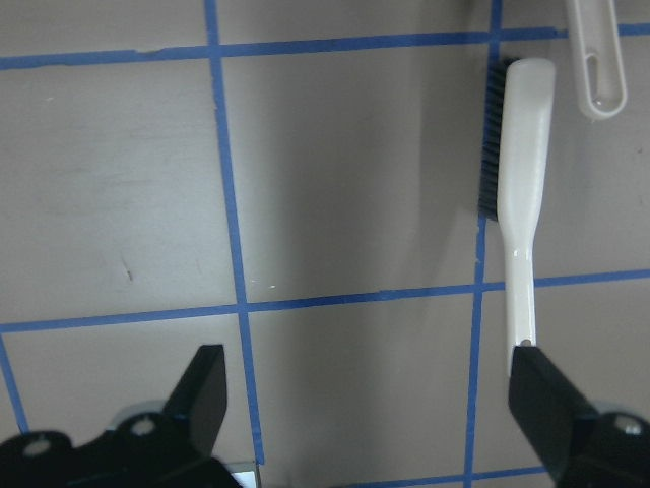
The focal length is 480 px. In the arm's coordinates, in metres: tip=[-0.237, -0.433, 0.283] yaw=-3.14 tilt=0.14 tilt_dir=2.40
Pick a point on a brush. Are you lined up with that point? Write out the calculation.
Brush: pixel (520, 101)
Where the gripper would land: (320, 190)
Offset right in the image ~ 0.157 m
Offset up in the image ~ 0.078 m
Image right, in the arm's axes = (cos(yaw), sin(yaw)) = (cos(-3.14), sin(-3.14)) = (-1.000, -0.002)
Image up, in the arm's axes = (-sin(yaw), cos(yaw)) = (0.002, -1.000)
Move = offset right * image right + offset up * image up = 0.157 * (-1.000, -0.002) + 0.078 * (0.002, -1.000) = (-0.157, -0.078) m
Goal = tip + move = (-0.237, -0.433) + (-0.157, -0.078) = (-0.394, -0.511) m
Distance to move = sqrt((-0.157)**2 + (-0.078)**2) = 0.175 m
Lined up (within 0.02 m)? 0.175 >= 0.02, so no
